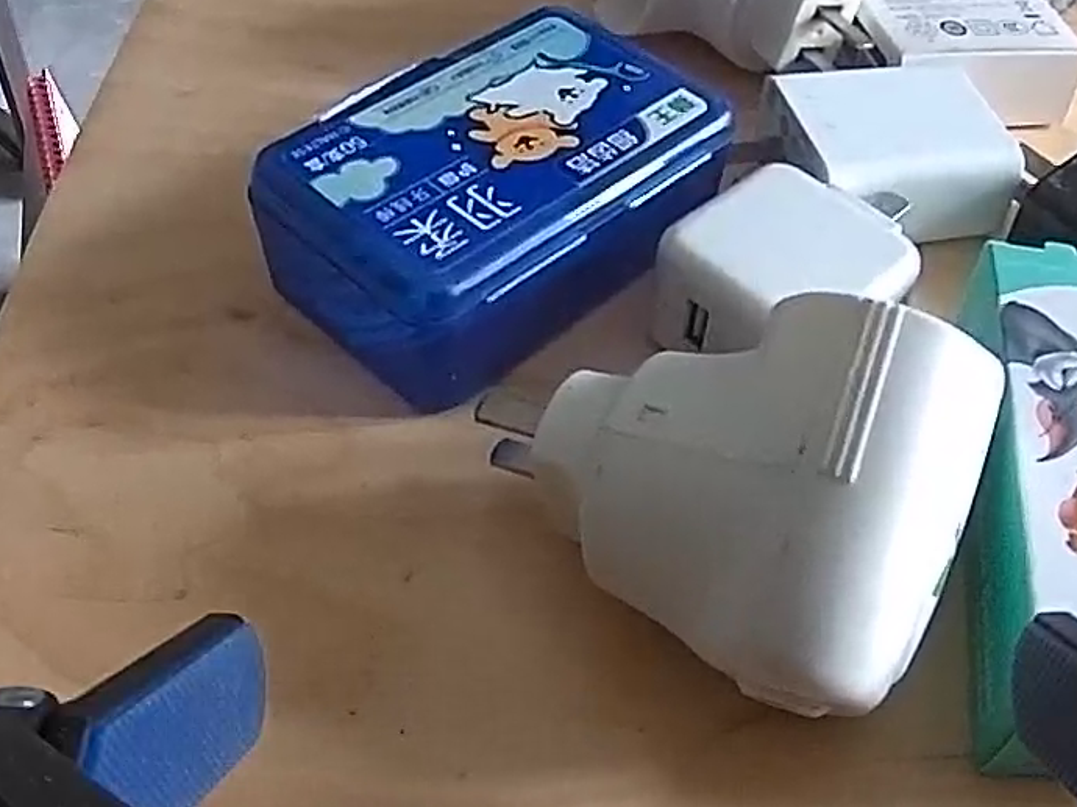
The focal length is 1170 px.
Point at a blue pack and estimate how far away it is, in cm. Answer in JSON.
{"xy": [504, 184], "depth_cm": 20.8}
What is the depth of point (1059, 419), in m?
0.18
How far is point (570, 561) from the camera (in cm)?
19.2
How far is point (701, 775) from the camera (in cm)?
16.8
